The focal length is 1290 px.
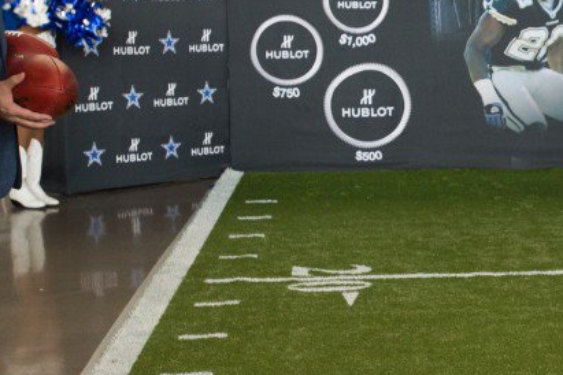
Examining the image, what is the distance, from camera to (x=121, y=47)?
8938mm

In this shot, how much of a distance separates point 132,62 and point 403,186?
2.03 m

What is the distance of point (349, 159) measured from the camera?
9551mm

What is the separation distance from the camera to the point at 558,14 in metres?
9.39

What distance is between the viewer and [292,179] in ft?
30.3

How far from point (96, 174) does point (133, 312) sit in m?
3.47

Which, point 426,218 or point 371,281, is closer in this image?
point 371,281

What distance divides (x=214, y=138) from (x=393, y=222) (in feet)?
7.71

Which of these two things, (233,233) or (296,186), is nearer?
(233,233)

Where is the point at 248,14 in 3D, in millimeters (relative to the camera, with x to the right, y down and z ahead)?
(-230, -1247, 9449)

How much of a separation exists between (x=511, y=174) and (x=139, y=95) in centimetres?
270

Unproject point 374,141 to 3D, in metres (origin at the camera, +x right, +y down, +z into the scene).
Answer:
(0.69, -0.34, 9.56)

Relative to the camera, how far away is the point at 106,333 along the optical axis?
5.30 metres

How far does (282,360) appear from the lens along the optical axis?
186 inches

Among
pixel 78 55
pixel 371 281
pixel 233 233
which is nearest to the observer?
pixel 371 281

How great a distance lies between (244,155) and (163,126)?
70cm

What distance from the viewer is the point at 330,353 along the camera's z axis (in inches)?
189

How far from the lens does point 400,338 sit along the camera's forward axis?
4.97m

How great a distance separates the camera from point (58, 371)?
480 cm

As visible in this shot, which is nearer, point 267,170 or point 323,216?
point 323,216

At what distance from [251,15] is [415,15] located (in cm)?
119

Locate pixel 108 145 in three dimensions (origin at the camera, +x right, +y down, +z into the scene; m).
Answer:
(-1.15, -0.28, 8.95)

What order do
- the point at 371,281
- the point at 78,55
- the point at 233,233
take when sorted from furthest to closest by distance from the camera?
the point at 78,55, the point at 233,233, the point at 371,281
